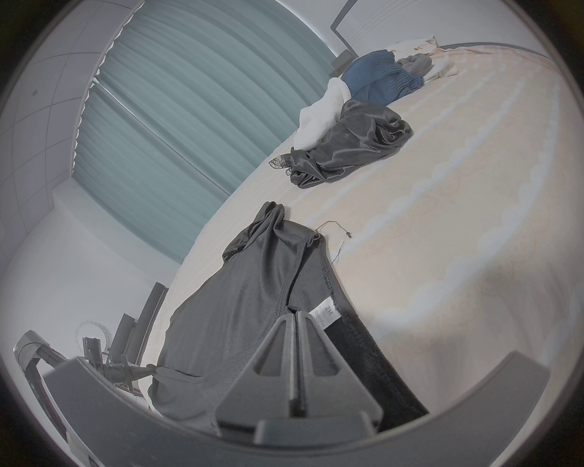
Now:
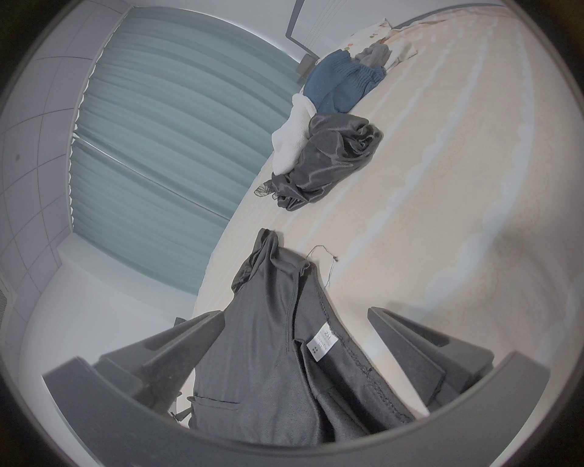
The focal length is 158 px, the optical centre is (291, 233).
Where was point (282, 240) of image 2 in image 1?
[289, 214]
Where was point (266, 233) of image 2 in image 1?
[272, 205]
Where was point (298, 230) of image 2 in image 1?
[308, 206]
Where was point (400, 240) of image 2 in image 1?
[422, 224]
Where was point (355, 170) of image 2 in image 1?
[380, 157]
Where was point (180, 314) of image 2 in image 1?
[161, 279]
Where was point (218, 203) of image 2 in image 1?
[222, 176]
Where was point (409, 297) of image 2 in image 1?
[427, 278]
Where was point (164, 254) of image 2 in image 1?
[157, 217]
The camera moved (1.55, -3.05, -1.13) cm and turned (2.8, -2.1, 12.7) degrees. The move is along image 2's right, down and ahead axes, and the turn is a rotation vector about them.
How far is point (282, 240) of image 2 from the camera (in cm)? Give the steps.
Same point in image 1: (289, 214)
Lens distortion: small
Without the rotation = (289, 214) rotated by (-2.8, 2.1, -12.7) degrees = (291, 222)
Shift in y = 222 - 240 = -18 px
Pixels from centre = 222 - 233 = -11 px
Depth = (focal length * move down - pixels from centre * move ahead) / shift = (158 * (-3.05) - (-11) * (-1.13)) / (-18) = (-481.9 - 12.43) / (-18) = -494.33 / (-18) = 27.5 cm
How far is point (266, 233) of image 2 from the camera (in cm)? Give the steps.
Same point in image 1: (272, 205)
Lens distortion: small
Without the rotation = (272, 205) rotated by (-2.8, 2.1, -12.7) degrees = (273, 217)
Shift in y = 217 - 233 = -16 px
Pixels from centre = 217 - 233 = -16 px
Depth = (focal length * move down - pixels from centre * move ahead) / shift = (158 * (-3.05) - (-16) * (-1.13)) / (-16) = (-481.9 - 18.08) / (-16) = -499.98 / (-16) = 31.2 cm
